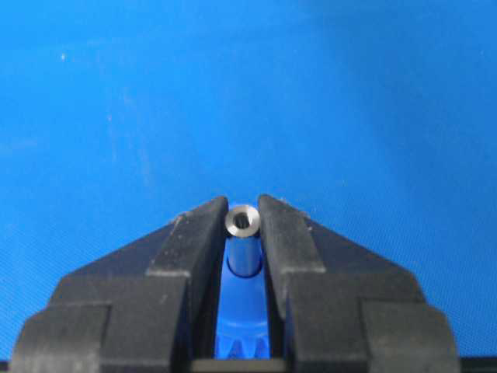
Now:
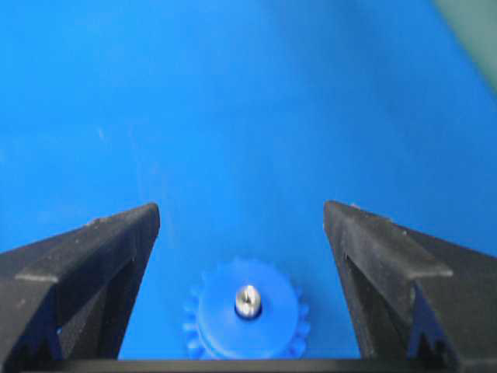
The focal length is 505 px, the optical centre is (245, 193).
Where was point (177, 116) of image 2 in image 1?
[149, 39]
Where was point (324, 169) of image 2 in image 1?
[325, 101]
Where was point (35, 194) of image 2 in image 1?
out of view
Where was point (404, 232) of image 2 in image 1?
on the gripper
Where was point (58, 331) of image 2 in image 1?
on the gripper
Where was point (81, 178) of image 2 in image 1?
[33, 109]
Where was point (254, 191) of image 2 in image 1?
[242, 126]
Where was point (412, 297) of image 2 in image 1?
on the gripper
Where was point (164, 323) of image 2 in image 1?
hidden
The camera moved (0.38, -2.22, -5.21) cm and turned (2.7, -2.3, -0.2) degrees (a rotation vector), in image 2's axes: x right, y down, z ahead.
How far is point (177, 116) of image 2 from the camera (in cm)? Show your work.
Match in image 1: (149, 39)
Lens distortion: small
With the camera's turn undone = (149, 39) rotated by (-2.7, 2.3, 0.2) degrees = (171, 65)
Shift in y = 65 - 116 = -51 px
Pixels from centre = 65 - 193 = -128 px
Depth = (focal length · move down - pixels from centre · move ahead) / shift = (505 · (-2.22) - (-128) · (-5.21)) / (-51) = (-1121.1 - 666.88) / (-51) = -1787.98 / (-51) = 35.1 cm
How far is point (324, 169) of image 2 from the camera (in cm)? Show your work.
Match in image 1: (325, 101)
Lens distortion: small
With the camera's turn undone = (325, 101) rotated by (-2.7, 2.3, 0.2) degrees = (346, 125)
Shift in y = 125 - 169 = -44 px
Pixels from centre = 125 - 193 = -68 px
Depth = (focal length · move down - pixels from centre · move ahead) / shift = (505 · (-2.22) - (-68) · (-5.21)) / (-44) = (-1121.1 - 354.28) / (-44) = -1475.38 / (-44) = 33.5 cm
